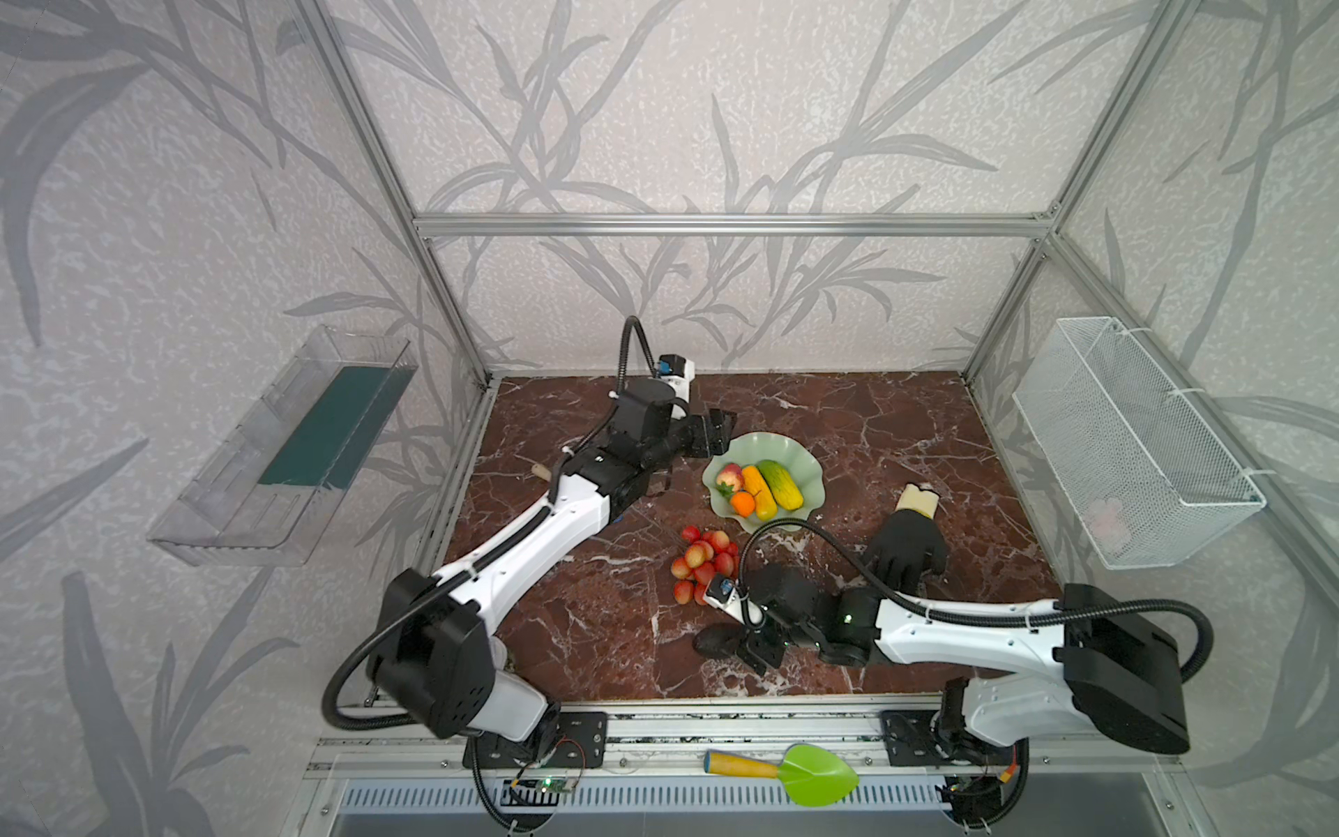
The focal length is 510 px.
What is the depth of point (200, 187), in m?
0.579
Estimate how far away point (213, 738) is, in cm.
59.5
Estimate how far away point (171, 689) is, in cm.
55.2
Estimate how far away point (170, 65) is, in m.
0.545
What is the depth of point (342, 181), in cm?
80.2
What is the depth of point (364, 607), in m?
0.861
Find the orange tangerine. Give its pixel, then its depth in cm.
(742, 503), 97.5 cm
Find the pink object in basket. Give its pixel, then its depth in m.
(1108, 524), 0.748 m
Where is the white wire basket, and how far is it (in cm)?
(1171, 497), 61.0 cm
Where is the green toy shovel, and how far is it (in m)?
(811, 775), 0.725 m
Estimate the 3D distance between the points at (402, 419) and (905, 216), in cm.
102.8
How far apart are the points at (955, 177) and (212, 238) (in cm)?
109.5
